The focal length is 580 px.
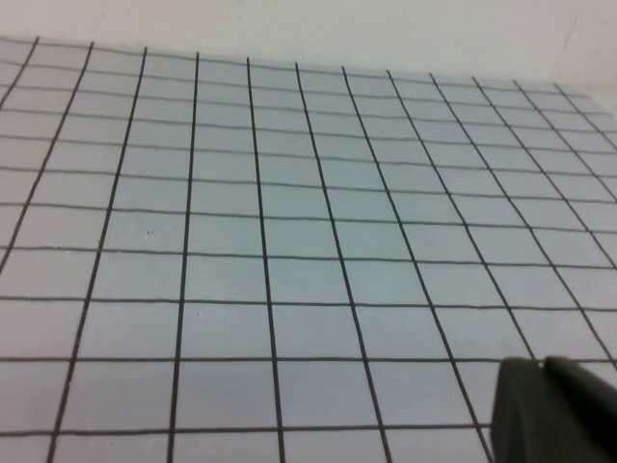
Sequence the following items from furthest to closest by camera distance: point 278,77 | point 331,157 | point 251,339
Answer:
point 278,77 → point 331,157 → point 251,339

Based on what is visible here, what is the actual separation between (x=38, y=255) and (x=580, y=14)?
24.74 inches

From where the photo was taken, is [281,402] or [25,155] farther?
[25,155]

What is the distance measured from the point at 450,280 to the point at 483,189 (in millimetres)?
132

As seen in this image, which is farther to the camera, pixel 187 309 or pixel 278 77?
pixel 278 77

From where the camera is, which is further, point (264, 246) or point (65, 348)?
point (264, 246)

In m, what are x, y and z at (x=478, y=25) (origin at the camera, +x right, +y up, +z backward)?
(0.191, 0.243, -0.656)

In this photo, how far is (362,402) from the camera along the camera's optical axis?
31.0 centimetres

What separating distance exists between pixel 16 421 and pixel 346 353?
0.169 metres

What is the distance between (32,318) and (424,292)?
235 mm

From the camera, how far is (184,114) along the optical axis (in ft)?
1.674

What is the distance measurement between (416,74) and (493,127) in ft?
0.396

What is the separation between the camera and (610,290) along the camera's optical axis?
1.384ft

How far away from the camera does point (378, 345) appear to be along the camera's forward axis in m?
0.343

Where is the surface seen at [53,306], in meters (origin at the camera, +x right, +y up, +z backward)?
(-0.139, -0.034, -0.324)

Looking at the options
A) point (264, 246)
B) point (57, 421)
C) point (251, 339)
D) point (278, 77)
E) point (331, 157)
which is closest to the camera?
point (57, 421)

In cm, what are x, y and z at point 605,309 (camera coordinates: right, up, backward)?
(20.6, -4.5, -40.6)

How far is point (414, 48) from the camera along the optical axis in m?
0.658

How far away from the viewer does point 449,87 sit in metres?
0.655

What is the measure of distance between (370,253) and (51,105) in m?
0.291

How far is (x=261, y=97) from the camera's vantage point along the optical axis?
0.559 metres

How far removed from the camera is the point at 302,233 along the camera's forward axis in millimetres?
411

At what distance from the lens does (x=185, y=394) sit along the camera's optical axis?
295mm
